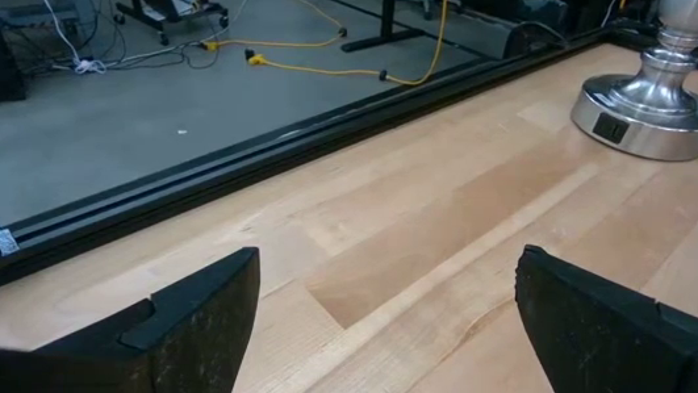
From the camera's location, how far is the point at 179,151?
179.2 centimetres

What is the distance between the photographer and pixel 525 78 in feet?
1.749

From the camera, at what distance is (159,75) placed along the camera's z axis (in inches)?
91.28

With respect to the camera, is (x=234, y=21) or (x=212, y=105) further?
(x=234, y=21)

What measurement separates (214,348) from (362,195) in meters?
0.264

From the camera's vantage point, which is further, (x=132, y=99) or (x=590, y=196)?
(x=132, y=99)

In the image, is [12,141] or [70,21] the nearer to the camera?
[12,141]

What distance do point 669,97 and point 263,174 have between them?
391 mm

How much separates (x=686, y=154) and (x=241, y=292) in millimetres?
461

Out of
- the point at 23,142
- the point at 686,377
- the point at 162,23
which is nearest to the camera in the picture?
the point at 686,377

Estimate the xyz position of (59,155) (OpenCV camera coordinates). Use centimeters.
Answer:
(-117.3, -16.5, 171.4)

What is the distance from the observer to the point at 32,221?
0.919ft

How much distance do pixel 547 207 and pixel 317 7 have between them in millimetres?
3448

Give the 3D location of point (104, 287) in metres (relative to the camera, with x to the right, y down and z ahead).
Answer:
(-0.150, 0.056, 0.260)

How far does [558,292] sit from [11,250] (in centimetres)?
29.9

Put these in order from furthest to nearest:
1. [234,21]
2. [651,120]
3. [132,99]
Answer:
[234,21]
[132,99]
[651,120]

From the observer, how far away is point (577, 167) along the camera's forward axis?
0.385m

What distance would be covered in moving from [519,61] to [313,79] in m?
1.959

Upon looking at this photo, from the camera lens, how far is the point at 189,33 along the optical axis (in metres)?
2.819

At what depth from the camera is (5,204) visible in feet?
4.858

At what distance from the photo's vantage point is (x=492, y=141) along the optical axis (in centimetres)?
41.4

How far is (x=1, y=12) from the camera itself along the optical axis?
6.910 ft

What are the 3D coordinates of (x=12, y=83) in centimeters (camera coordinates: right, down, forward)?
(-159.0, -53.4, 199.1)
